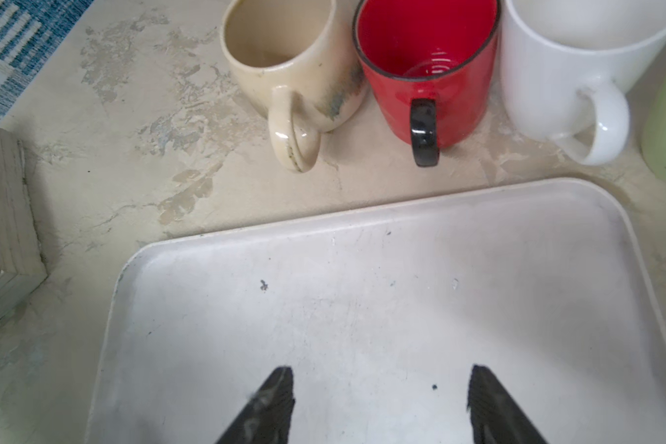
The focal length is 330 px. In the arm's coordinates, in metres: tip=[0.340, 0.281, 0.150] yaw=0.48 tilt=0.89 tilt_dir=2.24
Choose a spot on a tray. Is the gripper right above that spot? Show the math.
Tray: pixel (382, 297)
Going straight down, the gripper lands at: (425, 370)
Gap right in the image ≈ -0.027 m
Gap up in the image ≈ 0.042 m
Image right, in the arm's axes = (cos(yaw), sin(yaw)) = (cos(0.48), sin(0.48)) = (0.887, 0.462)
Image up, in the arm's axes = (-sin(yaw), cos(yaw)) = (-0.462, 0.887)
Move = gap right × image right + gap up × image up = -0.027 × (0.887, 0.462) + 0.042 × (-0.462, 0.887) = (-0.043, 0.025) m
Goal = tip + move = (0.340, 0.281) + (-0.043, 0.025) = (0.297, 0.306) m
Distance to move = √((-0.043)² + 0.025²) = 0.050 m
Lined up (within 0.02 m)? 0.050 ≥ 0.02, so no
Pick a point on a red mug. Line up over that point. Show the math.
Red mug: pixel (428, 14)
Going straight down, the gripper lands at: (425, 370)
Gap right in the image ≈ 0.021 m
Gap up in the image ≈ 0.220 m
Image right, in the arm's axes = (cos(yaw), sin(yaw)) = (cos(0.48), sin(0.48)) = (0.887, 0.462)
Image up, in the arm's axes = (-sin(yaw), cos(yaw)) = (-0.462, 0.887)
Move = gap right × image right + gap up × image up = 0.021 × (0.887, 0.462) + 0.220 × (-0.462, 0.887) = (-0.083, 0.205) m
Goal = tip + move = (0.340, 0.281) + (-0.083, 0.205) = (0.257, 0.486) m
Distance to move = √((-0.083)² + 0.205²) = 0.221 m
Lined up to begin with (within 0.02 m)? 0.221 ≥ 0.02, so no
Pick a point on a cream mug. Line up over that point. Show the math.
Cream mug: pixel (296, 71)
Going straight down, the gripper lands at: (425, 370)
Gap right in the image ≈ -0.063 m
Gap up in the image ≈ 0.165 m
Image right, in the arm's axes = (cos(yaw), sin(yaw)) = (cos(0.48), sin(0.48)) = (0.887, 0.462)
Image up, in the arm's axes = (-sin(yaw), cos(yaw)) = (-0.462, 0.887)
Move = gap right × image right + gap up × image up = -0.063 × (0.887, 0.462) + 0.165 × (-0.462, 0.887) = (-0.132, 0.117) m
Goal = tip + move = (0.340, 0.281) + (-0.132, 0.117) = (0.208, 0.398) m
Distance to move = √((-0.132)² + 0.117²) = 0.176 m
Lined up to begin with (within 0.02 m)? 0.176 ≥ 0.02, so no
